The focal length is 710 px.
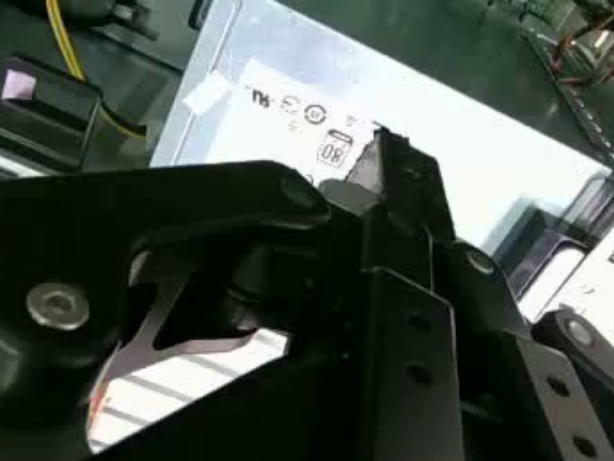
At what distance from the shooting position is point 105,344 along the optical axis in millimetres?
77

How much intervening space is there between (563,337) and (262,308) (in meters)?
0.051

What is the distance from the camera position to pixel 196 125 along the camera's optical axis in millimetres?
223

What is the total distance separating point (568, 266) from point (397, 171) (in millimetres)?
104

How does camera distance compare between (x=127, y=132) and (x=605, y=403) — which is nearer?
(x=605, y=403)

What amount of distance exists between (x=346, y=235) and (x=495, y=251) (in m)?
0.130

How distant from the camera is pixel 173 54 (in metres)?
0.371

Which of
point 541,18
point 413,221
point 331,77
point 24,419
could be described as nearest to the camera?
point 24,419

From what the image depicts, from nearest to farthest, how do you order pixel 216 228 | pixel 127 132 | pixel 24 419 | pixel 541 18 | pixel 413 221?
pixel 24 419 → pixel 216 228 → pixel 413 221 → pixel 127 132 → pixel 541 18

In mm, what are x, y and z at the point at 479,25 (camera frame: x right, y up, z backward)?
(76, 90, -306)

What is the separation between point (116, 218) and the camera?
0.095m

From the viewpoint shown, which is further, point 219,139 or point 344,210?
point 219,139

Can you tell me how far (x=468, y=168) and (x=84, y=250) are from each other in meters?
0.158

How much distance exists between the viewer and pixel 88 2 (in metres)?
0.360

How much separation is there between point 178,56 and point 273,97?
0.568ft

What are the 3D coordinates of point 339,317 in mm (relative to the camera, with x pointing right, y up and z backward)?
(5, -14, -111)

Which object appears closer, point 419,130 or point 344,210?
point 344,210

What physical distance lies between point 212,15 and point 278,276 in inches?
4.55

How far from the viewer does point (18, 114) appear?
0.228 metres

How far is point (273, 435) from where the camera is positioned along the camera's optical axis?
78 mm

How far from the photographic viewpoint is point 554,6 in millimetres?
327

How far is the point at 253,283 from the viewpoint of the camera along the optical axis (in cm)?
11.3

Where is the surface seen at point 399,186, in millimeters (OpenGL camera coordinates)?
(19, 9, -142)
